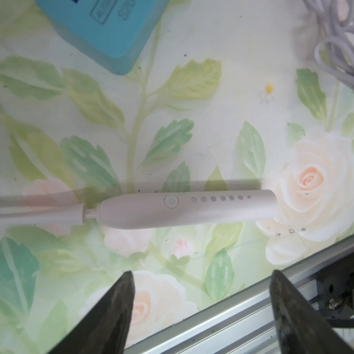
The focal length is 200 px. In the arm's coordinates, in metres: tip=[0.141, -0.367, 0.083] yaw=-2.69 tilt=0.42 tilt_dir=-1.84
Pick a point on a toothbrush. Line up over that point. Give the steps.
Toothbrush: pixel (185, 208)
Going straight down, the gripper lands at: (179, 221)
Gap right in the picture ≈ 0.002 m
Gap up in the picture ≈ 0.018 m
Picture right, in the arm's axes = (cos(yaw), sin(yaw)) = (cos(-2.69), sin(-2.69)) = (-0.900, -0.436)
Picture up, in the arm's axes = (-sin(yaw), cos(yaw)) = (0.436, -0.900)
Move = gap right × picture right + gap up × picture up = 0.002 × (-0.900, -0.436) + 0.018 × (0.436, -0.900) = (0.006, -0.017) m
Goal = tip + move = (0.141, -0.367) + (0.006, -0.017) = (0.147, -0.384) m
Distance to move = √(0.006² + (-0.017)²) = 0.018 m
Lined up before moving (within 0.02 m)? 0.018 < 0.02, so yes
